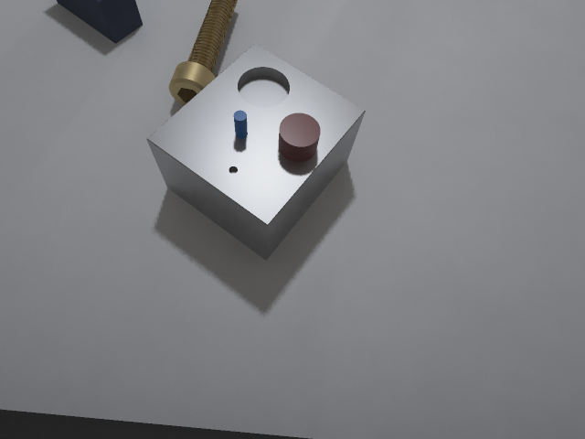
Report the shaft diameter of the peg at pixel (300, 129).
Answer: 22 mm
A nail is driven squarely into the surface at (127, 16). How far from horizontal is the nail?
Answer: 0°
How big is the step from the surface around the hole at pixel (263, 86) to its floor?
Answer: 8 mm
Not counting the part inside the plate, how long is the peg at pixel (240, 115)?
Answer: 16 mm
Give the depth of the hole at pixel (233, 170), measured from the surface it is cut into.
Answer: 4 mm
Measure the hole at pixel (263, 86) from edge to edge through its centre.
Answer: 32 mm
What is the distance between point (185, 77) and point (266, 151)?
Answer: 99 mm
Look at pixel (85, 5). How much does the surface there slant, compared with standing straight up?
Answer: 0°
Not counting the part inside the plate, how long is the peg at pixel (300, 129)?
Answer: 15 mm
